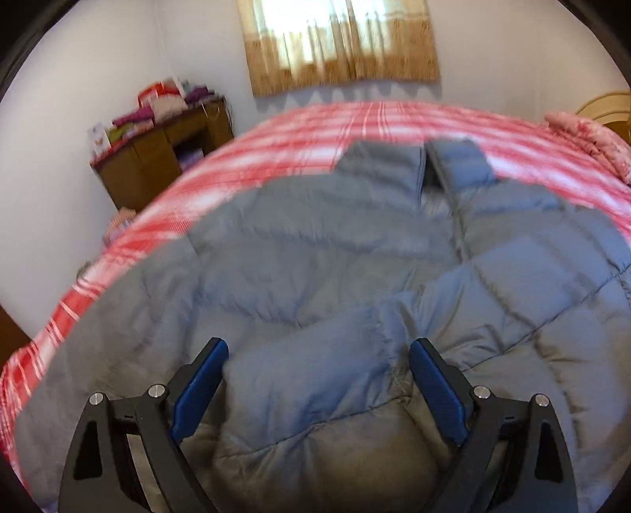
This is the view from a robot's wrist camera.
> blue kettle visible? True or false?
false
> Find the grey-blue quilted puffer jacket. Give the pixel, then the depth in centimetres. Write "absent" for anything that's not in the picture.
355,253, 18 cm
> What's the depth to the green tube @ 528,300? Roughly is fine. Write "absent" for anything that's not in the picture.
absent
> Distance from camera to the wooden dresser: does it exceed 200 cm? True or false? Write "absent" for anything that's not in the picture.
false
